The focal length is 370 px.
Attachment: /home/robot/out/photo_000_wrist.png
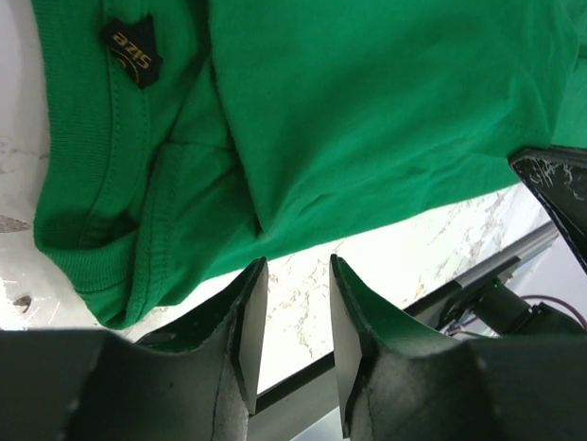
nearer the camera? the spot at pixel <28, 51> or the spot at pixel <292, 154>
spot at pixel <28, 51>
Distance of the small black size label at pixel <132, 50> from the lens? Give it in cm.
10.0
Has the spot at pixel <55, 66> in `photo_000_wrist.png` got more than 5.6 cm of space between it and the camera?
yes
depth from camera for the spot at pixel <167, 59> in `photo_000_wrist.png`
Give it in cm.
11.0
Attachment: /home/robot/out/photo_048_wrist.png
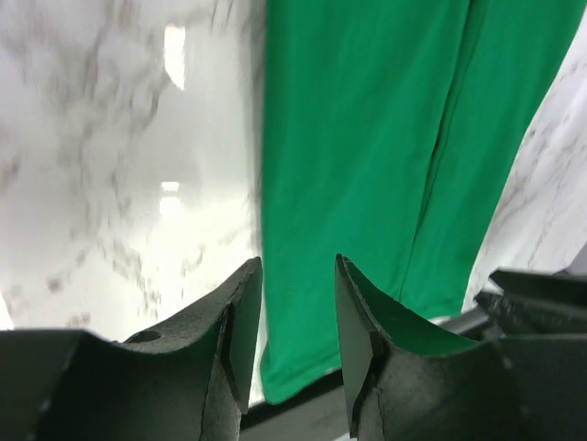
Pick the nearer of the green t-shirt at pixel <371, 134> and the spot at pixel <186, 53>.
spot at pixel <186, 53>
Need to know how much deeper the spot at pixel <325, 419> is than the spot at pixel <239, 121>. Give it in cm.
22.9
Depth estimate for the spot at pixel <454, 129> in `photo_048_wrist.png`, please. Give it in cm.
22.4
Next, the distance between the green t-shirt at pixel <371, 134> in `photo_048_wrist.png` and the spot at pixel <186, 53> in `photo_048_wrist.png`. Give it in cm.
10.1
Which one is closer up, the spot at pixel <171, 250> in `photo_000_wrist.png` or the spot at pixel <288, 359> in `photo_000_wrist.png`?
spot at pixel <171, 250> in `photo_000_wrist.png`
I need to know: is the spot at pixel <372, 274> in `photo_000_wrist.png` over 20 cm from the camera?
yes
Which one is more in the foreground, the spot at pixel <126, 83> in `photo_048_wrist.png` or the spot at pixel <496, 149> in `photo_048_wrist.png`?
spot at pixel <126, 83> in `photo_048_wrist.png`
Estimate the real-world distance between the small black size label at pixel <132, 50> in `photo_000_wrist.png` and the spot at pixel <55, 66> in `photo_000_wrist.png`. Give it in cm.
1.9
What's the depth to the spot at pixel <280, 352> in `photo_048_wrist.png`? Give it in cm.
26.6
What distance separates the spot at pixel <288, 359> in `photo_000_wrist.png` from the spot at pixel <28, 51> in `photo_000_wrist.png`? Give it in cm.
26.5
